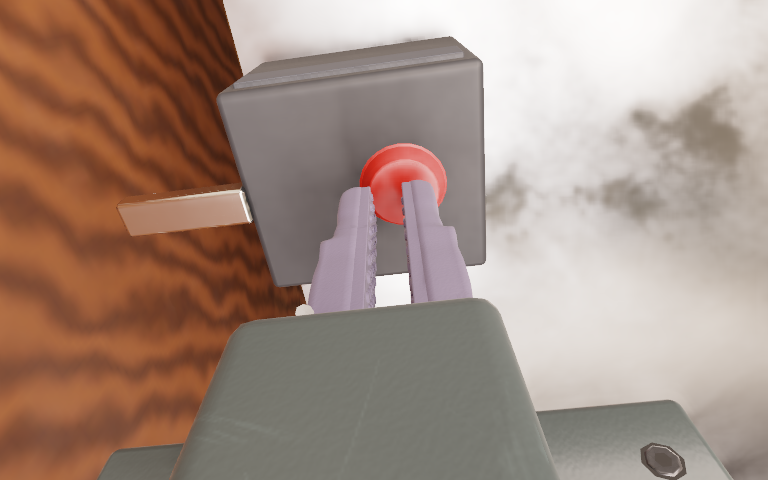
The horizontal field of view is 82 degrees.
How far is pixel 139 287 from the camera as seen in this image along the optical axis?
303 mm

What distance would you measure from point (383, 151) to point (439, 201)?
31 mm

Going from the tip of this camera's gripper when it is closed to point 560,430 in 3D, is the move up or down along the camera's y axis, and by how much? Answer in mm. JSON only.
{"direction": "down", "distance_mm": 39}

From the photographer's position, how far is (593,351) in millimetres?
333

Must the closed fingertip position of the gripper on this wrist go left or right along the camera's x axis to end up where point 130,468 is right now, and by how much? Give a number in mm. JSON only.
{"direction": "left", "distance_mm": 37}

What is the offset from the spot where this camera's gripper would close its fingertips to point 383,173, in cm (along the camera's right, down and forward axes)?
(-0.2, -1.2, 0.3)

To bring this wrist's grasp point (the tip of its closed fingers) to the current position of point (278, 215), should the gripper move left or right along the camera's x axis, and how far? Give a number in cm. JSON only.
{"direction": "left", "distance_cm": 4.6}

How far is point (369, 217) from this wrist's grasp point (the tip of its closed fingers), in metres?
0.02

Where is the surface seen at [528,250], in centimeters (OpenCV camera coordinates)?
(9.3, 0.7, 28.7)

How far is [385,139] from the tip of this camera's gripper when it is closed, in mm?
26

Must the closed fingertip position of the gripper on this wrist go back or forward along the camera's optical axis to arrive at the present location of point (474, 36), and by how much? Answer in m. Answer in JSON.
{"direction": "forward", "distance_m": 0.055}

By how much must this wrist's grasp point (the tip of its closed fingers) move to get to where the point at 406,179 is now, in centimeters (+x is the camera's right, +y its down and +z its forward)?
(0.7, -1.0, 0.4)

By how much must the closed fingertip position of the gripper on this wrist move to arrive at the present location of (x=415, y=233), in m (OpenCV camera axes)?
(0.007, 0.012, -0.039)

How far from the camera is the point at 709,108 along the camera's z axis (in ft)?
0.79

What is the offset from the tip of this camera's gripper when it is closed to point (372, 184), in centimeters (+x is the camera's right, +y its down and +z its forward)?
(-0.6, -0.8, 0.5)

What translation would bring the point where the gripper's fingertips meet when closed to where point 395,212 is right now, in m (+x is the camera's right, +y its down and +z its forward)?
(0.003, 0.002, 0.012)

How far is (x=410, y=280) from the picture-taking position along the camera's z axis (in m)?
0.11

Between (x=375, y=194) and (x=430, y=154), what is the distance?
0.03 m

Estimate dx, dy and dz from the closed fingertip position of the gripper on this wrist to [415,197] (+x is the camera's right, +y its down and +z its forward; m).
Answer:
(0.009, -0.001, -0.019)

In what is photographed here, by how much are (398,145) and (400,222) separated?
31 mm
